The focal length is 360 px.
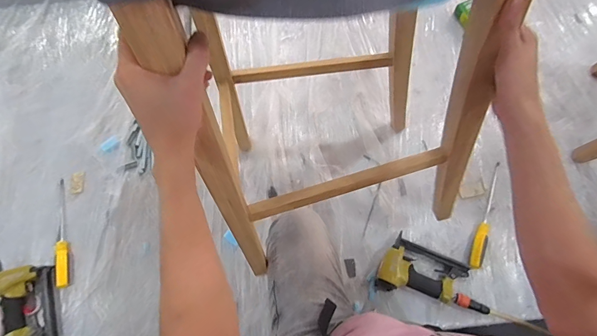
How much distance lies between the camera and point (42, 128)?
103.6 centimetres

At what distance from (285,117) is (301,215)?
32.0 cm

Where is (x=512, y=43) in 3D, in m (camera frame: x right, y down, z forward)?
(0.242, -0.141, 0.397)

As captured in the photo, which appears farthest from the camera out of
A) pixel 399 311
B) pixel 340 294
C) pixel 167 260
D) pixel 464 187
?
pixel 464 187

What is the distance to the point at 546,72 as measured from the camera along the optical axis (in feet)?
3.239

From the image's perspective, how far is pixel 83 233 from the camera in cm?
91.8

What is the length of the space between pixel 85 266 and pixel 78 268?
0.70 inches

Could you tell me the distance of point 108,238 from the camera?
0.906m

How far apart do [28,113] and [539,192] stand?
4.125 ft

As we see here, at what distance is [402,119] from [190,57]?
0.723 m

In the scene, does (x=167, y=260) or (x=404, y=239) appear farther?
(x=404, y=239)

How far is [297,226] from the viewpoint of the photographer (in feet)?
2.529

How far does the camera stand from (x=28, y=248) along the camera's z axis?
917 millimetres

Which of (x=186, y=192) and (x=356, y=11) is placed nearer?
(x=356, y=11)

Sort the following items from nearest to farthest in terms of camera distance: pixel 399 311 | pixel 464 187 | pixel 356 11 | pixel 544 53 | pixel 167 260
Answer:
pixel 356 11 → pixel 167 260 → pixel 399 311 → pixel 464 187 → pixel 544 53

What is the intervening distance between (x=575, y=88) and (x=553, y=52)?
0.127 m

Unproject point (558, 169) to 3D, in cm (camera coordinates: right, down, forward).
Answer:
(30.0, 0.2, 40.2)

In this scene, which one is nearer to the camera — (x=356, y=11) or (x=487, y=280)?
(x=356, y=11)

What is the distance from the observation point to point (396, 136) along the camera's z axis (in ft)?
3.185

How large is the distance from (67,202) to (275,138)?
1.884 ft

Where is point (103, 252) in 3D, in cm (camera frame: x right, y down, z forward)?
(-48.5, 21.1, 89.6)

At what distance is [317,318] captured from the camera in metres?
0.602

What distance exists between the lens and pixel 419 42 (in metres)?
1.048
